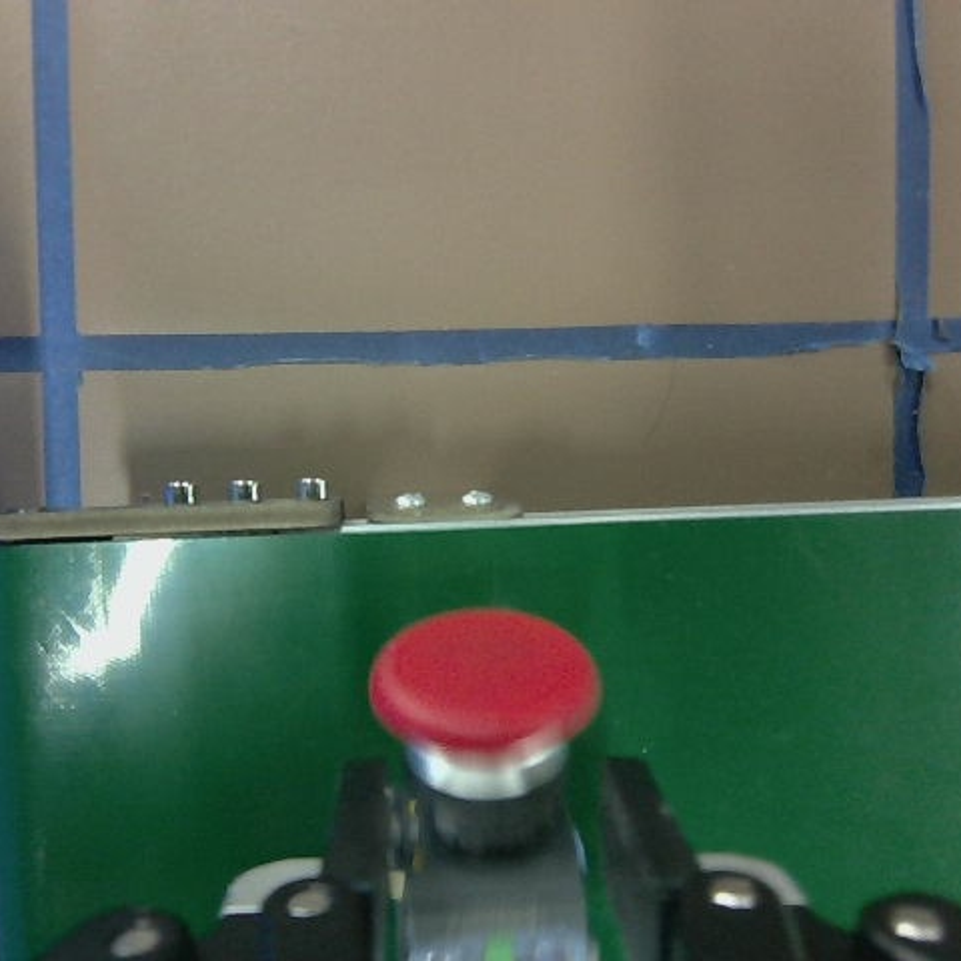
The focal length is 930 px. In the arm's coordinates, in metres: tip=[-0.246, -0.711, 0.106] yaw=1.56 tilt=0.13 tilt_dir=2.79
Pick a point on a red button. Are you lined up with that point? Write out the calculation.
Red button: pixel (475, 681)
Spot straight below the gripper: (492, 817)
Error right in the picture ≈ -0.001 m
Error up in the picture ≈ 0.022 m
Picture right, in the arm's axes = (cos(yaw), sin(yaw)) = (cos(1.56), sin(1.56)) = (0.011, 1.000)
Picture up, in the arm's axes = (-sin(yaw), cos(yaw)) = (-1.000, 0.011)
Move = error right * picture right + error up * picture up = -0.001 * (0.011, 1.000) + 0.022 * (-1.000, 0.011) = (-0.022, -0.001) m
Target = tip + move = (-0.246, -0.711) + (-0.022, -0.001) = (-0.268, -0.712) m
Distance to move = sqrt((-0.022)^2 + (-0.001)^2) = 0.022 m
Lined up (within 0.02 m)? 0.022 >= 0.02, so no
